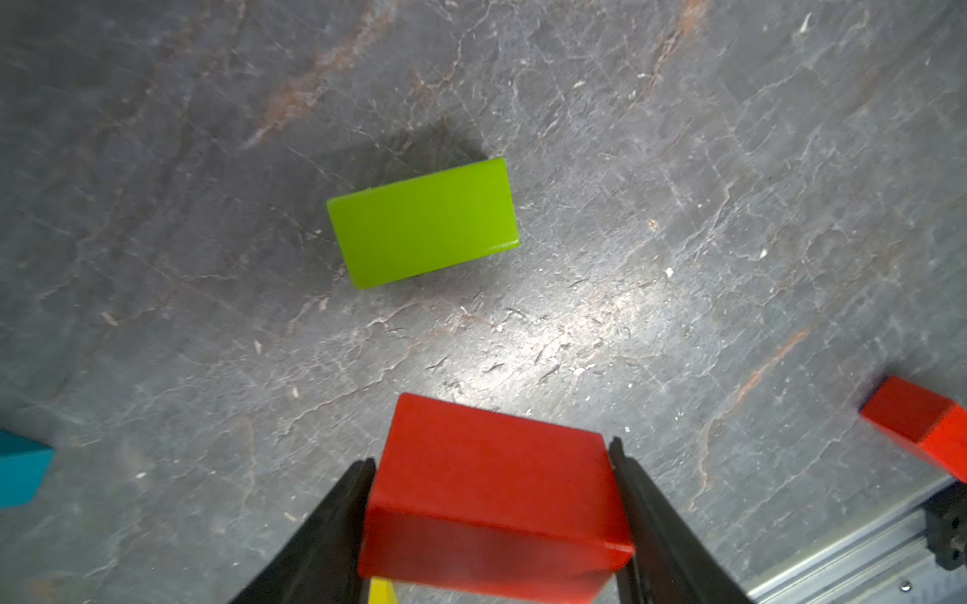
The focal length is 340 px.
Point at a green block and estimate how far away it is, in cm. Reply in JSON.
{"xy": [424, 223], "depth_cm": 11.5}
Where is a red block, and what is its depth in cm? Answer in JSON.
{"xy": [491, 502], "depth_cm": 7.2}
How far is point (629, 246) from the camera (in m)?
0.159
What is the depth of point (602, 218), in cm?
15.3
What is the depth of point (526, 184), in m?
0.145
